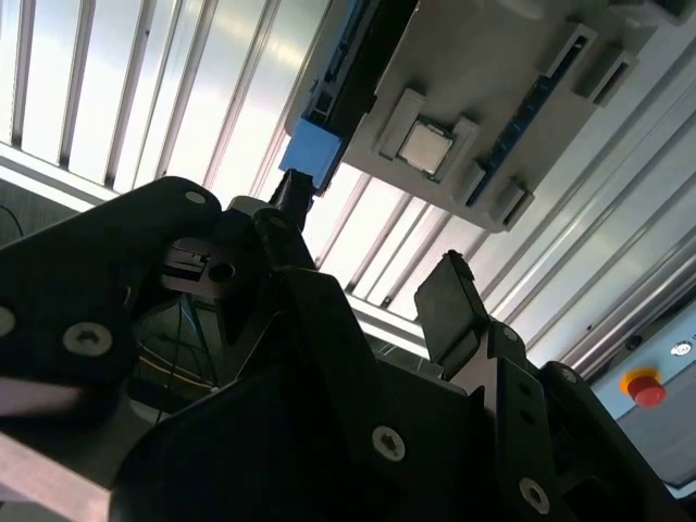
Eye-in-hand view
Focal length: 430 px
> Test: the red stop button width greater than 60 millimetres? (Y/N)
N
